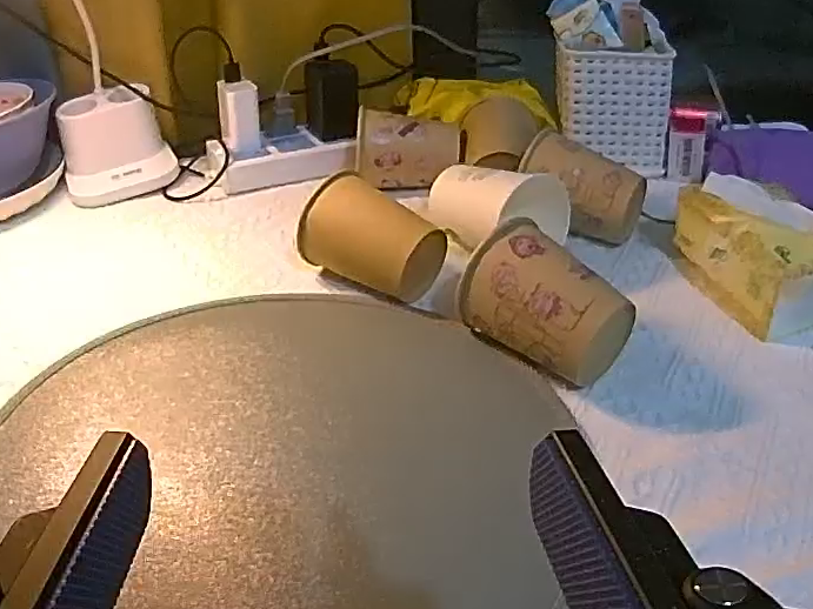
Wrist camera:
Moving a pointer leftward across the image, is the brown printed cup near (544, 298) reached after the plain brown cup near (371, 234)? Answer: no
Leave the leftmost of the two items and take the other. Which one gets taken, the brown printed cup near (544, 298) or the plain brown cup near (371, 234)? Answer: the brown printed cup
